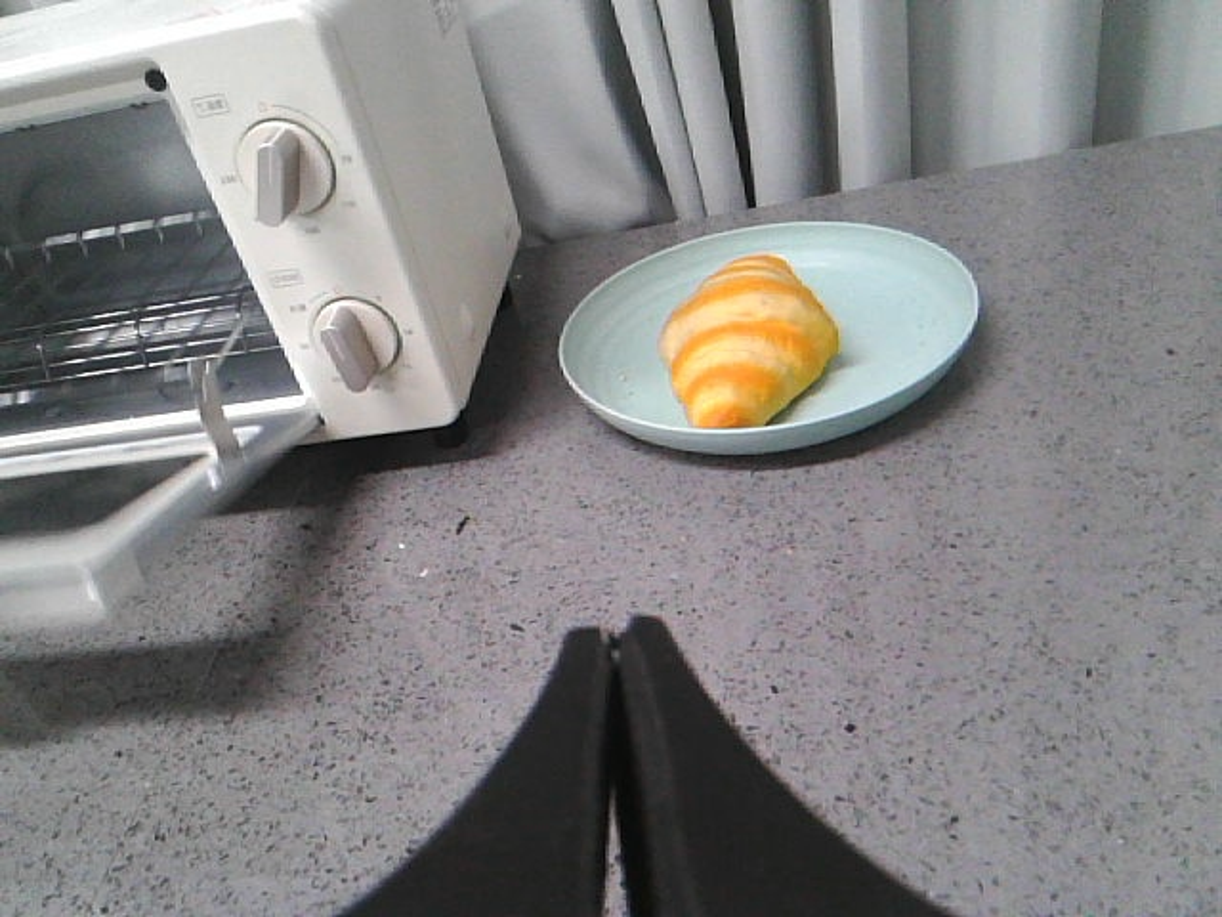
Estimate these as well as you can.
Can the hand, opened 2 inches, get around the bread?
No
Depth-wise, which is further back, the bread or the plate?
Probably the plate.
what's the real distance the plate @ column 902, row 297 to the bread @ column 745, row 344
(in inches)
I'd say 4.4 inches.
